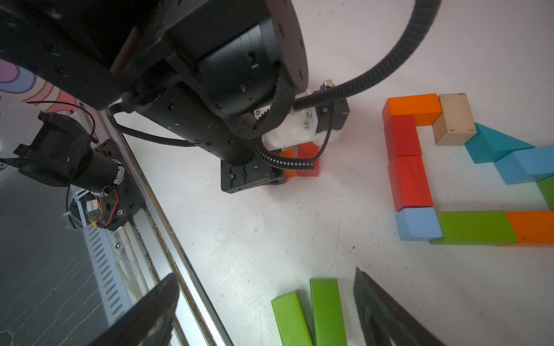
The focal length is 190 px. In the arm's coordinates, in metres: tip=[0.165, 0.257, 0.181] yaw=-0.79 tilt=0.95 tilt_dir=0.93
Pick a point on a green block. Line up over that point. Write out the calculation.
Green block: pixel (466, 227)
Spot straight below the gripper: (297, 281)
Offset right in the picture ~ 0.184 m
Offset up in the picture ~ 0.049 m
Picture right, in the arm's axes = (cos(yaw), sin(yaw)) = (cos(-0.79), sin(-0.79)) = (0.704, -0.710)
Picture up, in the arm's axes = (-sin(yaw), cos(yaw)) = (0.710, 0.704)
Move = offset right * picture right + offset up * picture up = 0.184 * (0.704, -0.710) + 0.049 * (0.710, 0.704) = (0.164, -0.096) m
Target = tip + move = (0.165, 0.257) + (0.164, -0.096) = (0.329, 0.161) m
Length of the move = sqrt(0.164**2 + (-0.096)**2) = 0.190 m
Lined up to begin with (within 0.02 m)? 0.190 >= 0.02, so no
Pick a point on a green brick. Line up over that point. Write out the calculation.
Green brick: pixel (287, 309)
Spot straight below the gripper: (297, 281)
Offset right in the picture ~ -0.011 m
Offset up in the picture ~ -0.026 m
Picture right, in the arm's axes = (cos(yaw), sin(yaw)) = (cos(-0.79), sin(-0.79)) = (0.704, -0.710)
Picture up, in the arm's axes = (-sin(yaw), cos(yaw)) = (0.710, 0.704)
Move = offset right * picture right + offset up * picture up = -0.011 * (0.704, -0.710) + (-0.026) * (0.710, 0.704) = (-0.026, -0.010) m
Target = tip + move = (0.165, 0.257) + (-0.026, -0.010) = (0.139, 0.247) m
Length of the move = sqrt((-0.026)**2 + (-0.010)**2) = 0.028 m
Lined up to begin with (within 0.02 m)? 0.028 >= 0.02, so no
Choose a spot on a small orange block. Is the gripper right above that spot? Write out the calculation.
Small orange block: pixel (422, 106)
Spot straight below the gripper: (297, 281)
Offset right in the picture ~ 0.186 m
Offset up in the picture ~ 0.202 m
Picture right, in the arm's axes = (cos(yaw), sin(yaw)) = (cos(-0.79), sin(-0.79)) = (0.704, -0.710)
Picture up, in the arm's axes = (-sin(yaw), cos(yaw)) = (0.710, 0.704)
Move = offset right * picture right + offset up * picture up = 0.186 * (0.704, -0.710) + 0.202 * (0.710, 0.704) = (0.274, 0.010) m
Target = tip + move = (0.165, 0.257) + (0.274, 0.010) = (0.439, 0.267) m
Length of the move = sqrt(0.274**2 + 0.010**2) = 0.274 m
Lined up (within 0.02 m)? 0.274 >= 0.02, so no
